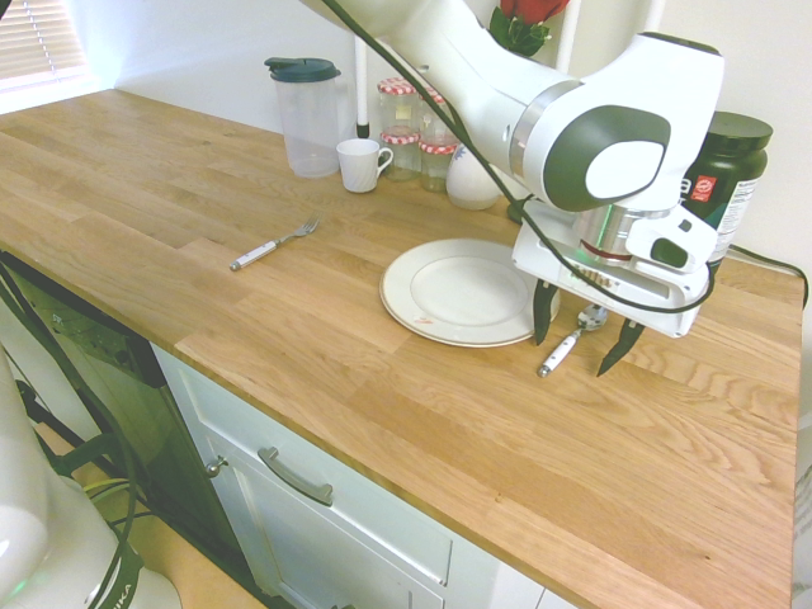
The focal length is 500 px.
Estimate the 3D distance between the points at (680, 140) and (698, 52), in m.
0.063
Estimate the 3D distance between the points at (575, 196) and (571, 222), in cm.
14.0
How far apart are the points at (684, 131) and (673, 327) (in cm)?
18.8
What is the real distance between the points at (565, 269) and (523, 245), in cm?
5.4
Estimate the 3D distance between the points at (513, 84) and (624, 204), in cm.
14.3
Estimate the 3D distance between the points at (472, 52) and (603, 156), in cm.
13.9
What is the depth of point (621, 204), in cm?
44.7
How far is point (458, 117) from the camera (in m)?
0.459
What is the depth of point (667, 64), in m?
0.371
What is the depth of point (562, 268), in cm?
54.1
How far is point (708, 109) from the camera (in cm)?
39.4
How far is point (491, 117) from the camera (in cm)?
42.5
